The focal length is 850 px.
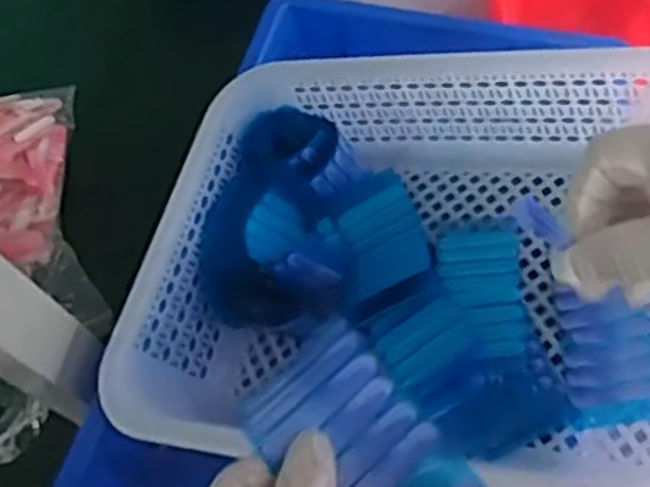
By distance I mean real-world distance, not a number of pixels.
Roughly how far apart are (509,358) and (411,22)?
29.1 centimetres

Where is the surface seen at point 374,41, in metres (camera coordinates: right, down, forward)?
(0.039, -0.164, 0.673)

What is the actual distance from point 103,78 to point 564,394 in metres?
0.57

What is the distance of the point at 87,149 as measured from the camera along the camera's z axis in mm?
836

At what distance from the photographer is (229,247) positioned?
610 millimetres

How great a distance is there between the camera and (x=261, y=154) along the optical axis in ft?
2.05

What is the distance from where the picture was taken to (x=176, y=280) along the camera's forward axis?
582 mm

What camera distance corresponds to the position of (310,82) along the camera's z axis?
0.60 meters

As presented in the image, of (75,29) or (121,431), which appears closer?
(121,431)

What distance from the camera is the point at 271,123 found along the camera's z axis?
618mm

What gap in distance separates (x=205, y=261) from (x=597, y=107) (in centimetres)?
28.3

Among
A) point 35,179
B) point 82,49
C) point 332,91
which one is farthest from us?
point 82,49

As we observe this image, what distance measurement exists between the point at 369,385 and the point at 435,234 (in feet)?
0.87

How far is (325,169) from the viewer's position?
58.0 cm

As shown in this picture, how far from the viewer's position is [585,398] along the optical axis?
486mm

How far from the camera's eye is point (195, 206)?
0.60 m

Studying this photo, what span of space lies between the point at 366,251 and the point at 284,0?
22.9 cm

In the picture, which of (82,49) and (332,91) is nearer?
(332,91)

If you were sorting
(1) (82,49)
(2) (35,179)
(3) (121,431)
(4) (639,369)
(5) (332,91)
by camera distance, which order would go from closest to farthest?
(4) (639,369), (3) (121,431), (5) (332,91), (2) (35,179), (1) (82,49)

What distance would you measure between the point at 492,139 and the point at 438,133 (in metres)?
0.04

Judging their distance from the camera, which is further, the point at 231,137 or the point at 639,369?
the point at 231,137

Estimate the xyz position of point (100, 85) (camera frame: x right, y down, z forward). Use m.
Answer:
(-0.218, -0.157, 0.861)

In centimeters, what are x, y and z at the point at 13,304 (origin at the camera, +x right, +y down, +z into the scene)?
(-17.0, 3.2, 50.8)
